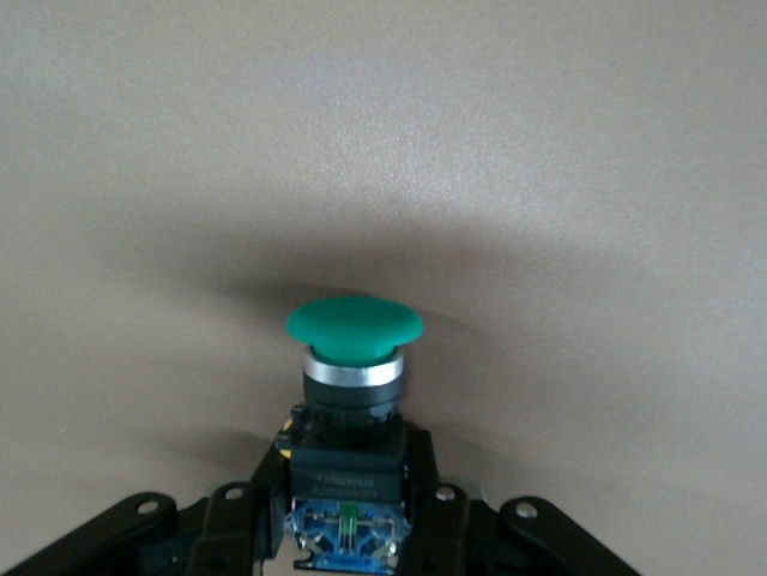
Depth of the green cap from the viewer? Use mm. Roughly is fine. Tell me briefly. Along the camera's viewing axis, the green cap is 125 mm out.
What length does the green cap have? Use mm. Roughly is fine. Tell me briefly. The longest side of the green cap is approximately 37 mm.
